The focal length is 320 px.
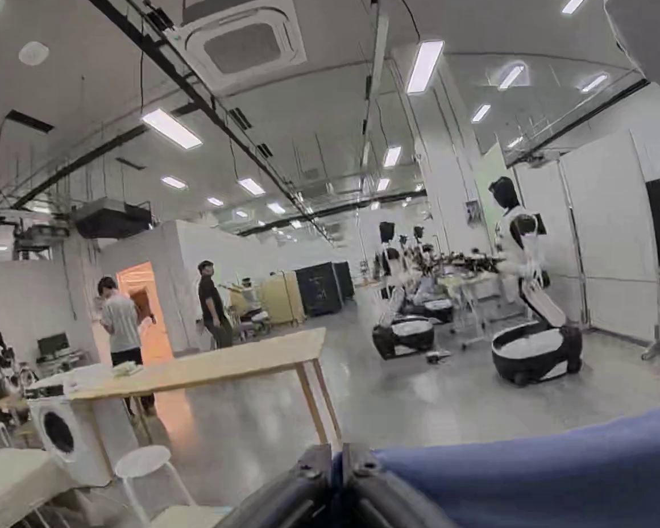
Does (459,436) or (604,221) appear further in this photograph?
(604,221)

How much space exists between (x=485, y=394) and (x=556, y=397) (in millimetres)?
544

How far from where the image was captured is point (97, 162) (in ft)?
20.410

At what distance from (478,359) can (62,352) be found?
7.610 metres

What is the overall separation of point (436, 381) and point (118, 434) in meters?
2.715

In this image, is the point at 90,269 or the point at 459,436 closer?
the point at 459,436

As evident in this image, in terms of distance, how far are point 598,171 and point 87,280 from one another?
8.881m

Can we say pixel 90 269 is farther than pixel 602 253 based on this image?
Yes

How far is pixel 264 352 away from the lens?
1.872 meters

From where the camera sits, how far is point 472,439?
5.241 feet

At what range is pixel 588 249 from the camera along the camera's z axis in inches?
98.04

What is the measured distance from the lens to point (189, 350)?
251.24 inches

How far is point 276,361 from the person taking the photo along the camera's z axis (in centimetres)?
157.5

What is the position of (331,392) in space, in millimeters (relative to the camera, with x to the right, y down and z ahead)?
(10, 1259, 3002)

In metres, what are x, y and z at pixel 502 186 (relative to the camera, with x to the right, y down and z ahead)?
(1.292, -0.621, 2.193)

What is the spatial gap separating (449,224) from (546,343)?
3.811m

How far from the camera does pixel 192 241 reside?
689.9cm

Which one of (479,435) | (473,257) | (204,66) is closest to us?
(479,435)

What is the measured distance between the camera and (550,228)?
308.0cm

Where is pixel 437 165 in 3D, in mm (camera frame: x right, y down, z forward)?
(1938, -1846, 5573)

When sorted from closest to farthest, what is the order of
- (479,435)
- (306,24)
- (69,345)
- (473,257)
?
1. (479,435)
2. (473,257)
3. (306,24)
4. (69,345)

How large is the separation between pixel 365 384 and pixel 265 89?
587.8cm

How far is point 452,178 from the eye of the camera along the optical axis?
5516 millimetres
